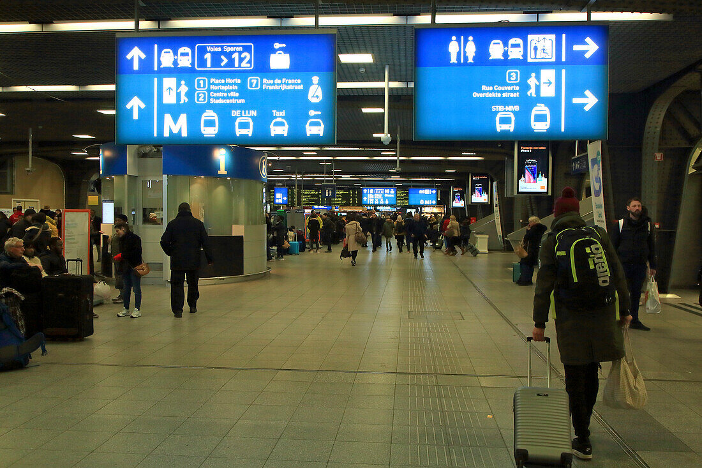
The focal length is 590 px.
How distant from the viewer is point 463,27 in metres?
5.97

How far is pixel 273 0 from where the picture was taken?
6.56 meters

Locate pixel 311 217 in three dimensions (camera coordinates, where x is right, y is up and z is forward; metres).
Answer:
(-1.72, 0.73, 26.03)

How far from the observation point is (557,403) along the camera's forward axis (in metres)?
3.37

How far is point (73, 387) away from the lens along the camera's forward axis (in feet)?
17.4

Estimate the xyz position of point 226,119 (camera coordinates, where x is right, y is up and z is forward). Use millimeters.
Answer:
(-1382, 1272, 6605)

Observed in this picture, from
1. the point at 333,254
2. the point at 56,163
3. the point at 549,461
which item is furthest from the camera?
the point at 56,163

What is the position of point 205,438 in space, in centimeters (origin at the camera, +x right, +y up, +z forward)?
(-100, -141, 407)

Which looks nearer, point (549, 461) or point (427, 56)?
point (549, 461)

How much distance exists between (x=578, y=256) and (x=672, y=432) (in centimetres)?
165

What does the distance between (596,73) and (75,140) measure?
68.1ft

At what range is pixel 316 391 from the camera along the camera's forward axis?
524 centimetres

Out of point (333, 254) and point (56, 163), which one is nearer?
point (333, 254)

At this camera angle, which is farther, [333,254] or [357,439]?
[333,254]

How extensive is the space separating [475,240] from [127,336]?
19639 mm

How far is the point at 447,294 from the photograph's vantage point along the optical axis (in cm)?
1197

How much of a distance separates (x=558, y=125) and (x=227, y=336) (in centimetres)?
467

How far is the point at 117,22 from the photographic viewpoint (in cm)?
852

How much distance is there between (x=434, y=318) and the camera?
9094 millimetres

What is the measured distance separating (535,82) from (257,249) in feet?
31.9

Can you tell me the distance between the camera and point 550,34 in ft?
19.3

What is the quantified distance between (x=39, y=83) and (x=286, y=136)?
840cm

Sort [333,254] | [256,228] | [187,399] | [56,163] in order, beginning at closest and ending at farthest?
[187,399] → [256,228] → [333,254] → [56,163]
